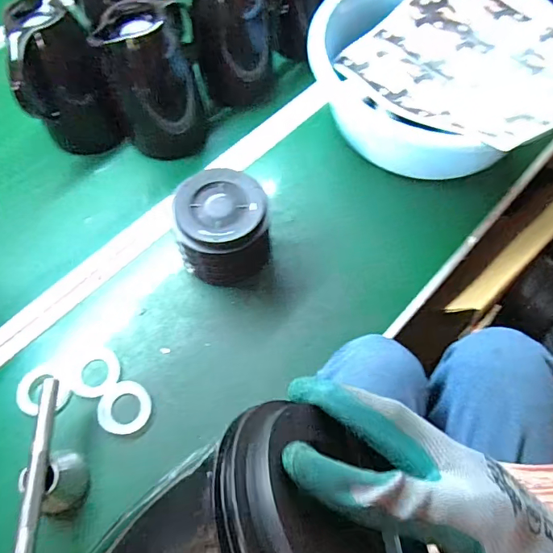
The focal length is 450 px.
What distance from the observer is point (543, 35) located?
64.9 centimetres

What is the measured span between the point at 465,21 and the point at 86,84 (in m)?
0.580

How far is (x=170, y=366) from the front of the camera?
0.564m

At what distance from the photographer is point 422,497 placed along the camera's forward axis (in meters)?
0.187

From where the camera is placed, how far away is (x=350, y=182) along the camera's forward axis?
689 millimetres

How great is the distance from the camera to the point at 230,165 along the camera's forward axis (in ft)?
2.302

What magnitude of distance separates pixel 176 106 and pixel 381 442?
1.956 ft

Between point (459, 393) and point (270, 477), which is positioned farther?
point (459, 393)

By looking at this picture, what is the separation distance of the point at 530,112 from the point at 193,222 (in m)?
0.457

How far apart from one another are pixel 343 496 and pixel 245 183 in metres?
0.442

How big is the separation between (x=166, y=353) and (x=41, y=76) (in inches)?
15.76

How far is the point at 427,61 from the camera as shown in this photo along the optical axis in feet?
2.231

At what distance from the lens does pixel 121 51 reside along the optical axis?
0.576 m

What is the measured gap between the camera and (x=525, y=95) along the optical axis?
2.007ft

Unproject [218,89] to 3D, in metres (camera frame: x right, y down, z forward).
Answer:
(-0.096, -0.308, 0.740)

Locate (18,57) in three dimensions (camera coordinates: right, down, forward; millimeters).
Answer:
(-323, -275, 566)

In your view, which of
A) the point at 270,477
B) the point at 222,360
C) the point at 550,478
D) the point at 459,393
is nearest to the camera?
the point at 270,477

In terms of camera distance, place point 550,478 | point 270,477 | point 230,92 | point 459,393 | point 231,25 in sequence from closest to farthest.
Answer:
point 270,477 → point 550,478 → point 459,393 → point 231,25 → point 230,92

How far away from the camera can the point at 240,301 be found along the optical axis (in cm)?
59.7

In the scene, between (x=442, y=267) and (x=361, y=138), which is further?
(x=361, y=138)

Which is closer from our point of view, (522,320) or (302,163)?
(522,320)

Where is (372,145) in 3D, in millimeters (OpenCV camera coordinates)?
(144, -197, 674)

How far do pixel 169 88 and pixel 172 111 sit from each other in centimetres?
3.7
